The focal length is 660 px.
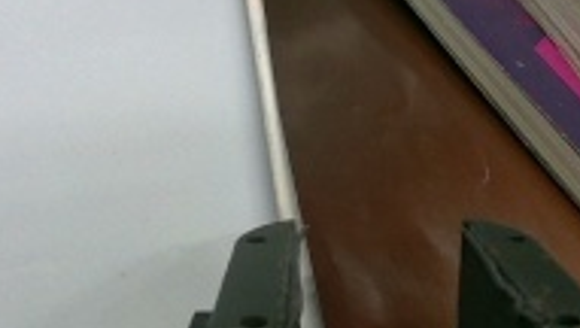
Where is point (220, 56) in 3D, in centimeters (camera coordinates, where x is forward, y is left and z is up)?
(15.5, 1.6, 2.4)

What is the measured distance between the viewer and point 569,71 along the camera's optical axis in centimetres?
15.6

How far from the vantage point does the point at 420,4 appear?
6.44 inches

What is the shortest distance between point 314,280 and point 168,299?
0.085ft

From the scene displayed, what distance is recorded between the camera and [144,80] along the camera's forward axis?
0.15 meters

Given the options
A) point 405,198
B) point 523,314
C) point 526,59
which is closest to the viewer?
point 523,314

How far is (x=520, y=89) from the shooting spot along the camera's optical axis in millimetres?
146

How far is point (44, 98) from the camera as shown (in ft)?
0.45

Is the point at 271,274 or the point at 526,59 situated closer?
the point at 271,274

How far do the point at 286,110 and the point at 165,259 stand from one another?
1.66 inches

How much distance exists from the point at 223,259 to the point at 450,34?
0.08 meters

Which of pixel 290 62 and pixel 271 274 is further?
pixel 290 62

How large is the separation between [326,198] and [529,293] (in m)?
0.06

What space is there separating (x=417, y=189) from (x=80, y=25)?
0.272ft

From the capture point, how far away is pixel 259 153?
0.14 metres

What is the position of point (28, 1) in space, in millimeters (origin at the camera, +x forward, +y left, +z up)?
(154, 58, 36)

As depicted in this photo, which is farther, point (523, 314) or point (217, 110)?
point (217, 110)

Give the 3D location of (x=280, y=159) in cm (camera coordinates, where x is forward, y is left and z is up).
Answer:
(13.3, 0.2, 0.1)

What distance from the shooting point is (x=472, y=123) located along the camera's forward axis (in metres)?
0.15

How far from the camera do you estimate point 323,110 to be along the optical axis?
14.4 centimetres

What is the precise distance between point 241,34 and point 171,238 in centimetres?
5.9

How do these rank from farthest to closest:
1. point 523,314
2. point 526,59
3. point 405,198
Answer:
point 526,59 > point 405,198 > point 523,314

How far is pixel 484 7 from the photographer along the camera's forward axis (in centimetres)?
16.2
